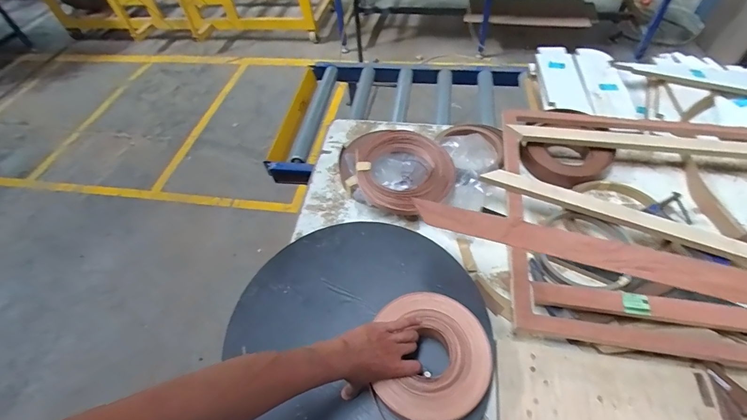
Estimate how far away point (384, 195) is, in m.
0.85
